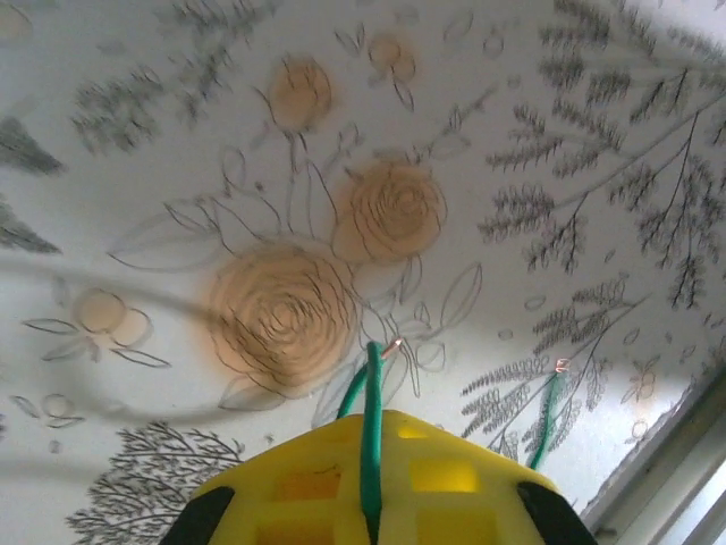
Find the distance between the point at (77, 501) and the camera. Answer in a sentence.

The camera's distance to the point at (77, 501) comes out to 10.6 centimeters.

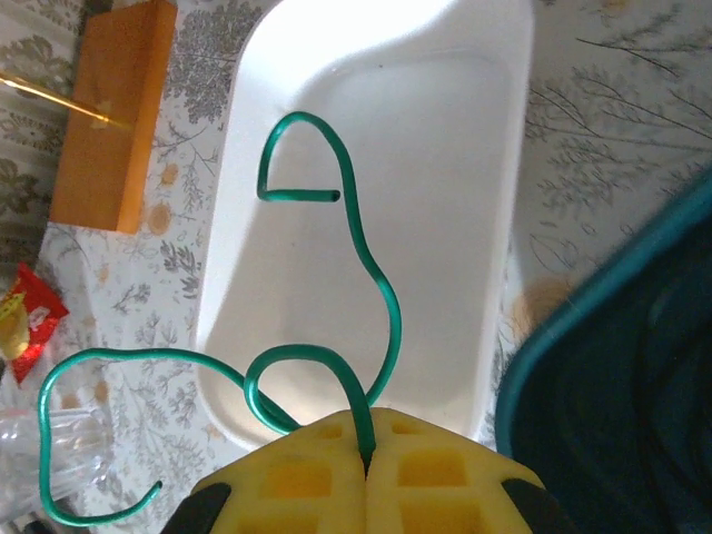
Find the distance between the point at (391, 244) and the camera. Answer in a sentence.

The camera's distance to the point at (391, 244) comes out to 25.7 centimeters.

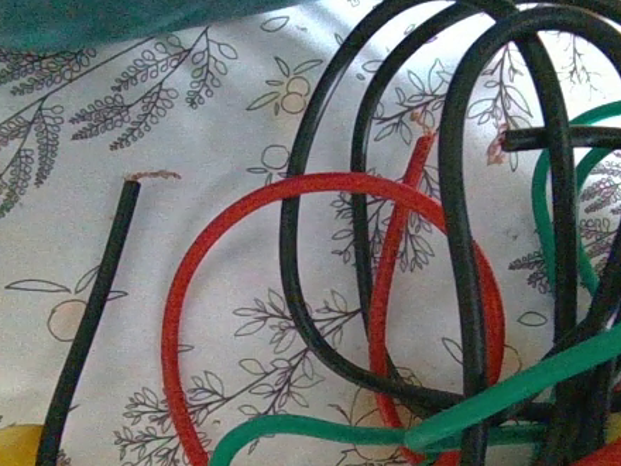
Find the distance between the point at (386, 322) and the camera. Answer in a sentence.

The camera's distance to the point at (386, 322) comes out to 11.0 centimeters.

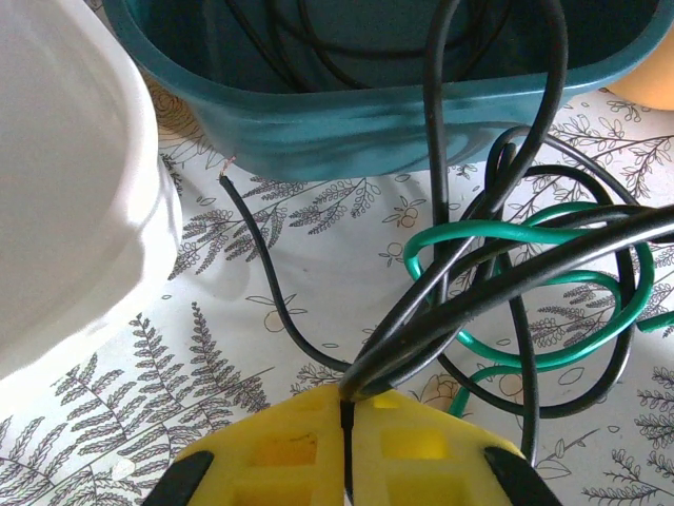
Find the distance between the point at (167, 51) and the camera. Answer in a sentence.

The camera's distance to the point at (167, 51) comes out to 13.9 centimeters.

